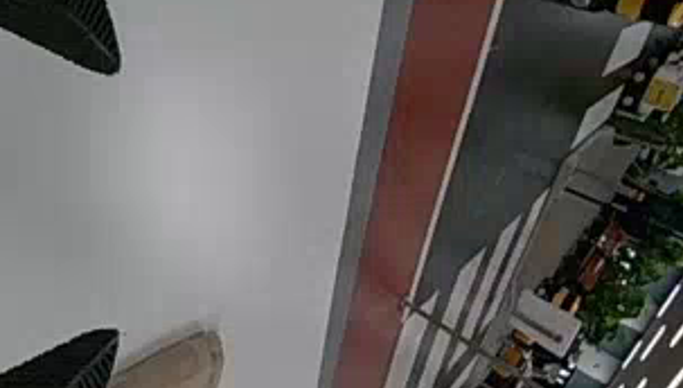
The nearer to the camera, of the point at (458, 77) and the point at (402, 251), is the point at (458, 77).
In camera coordinates, the point at (440, 258) has a depth of 4.0 m.
The estimated depth of the point at (451, 156) from the camera is 3.2 m.
From the look of it, the point at (546, 25) is 3.6 m from the camera.
A straight line from the point at (436, 256) to the point at (537, 235) would be 3.7 m long.
The depth of the point at (436, 256) is 3.8 m.
The point at (451, 156) and the point at (458, 77) sit about 0.6 m from each other.
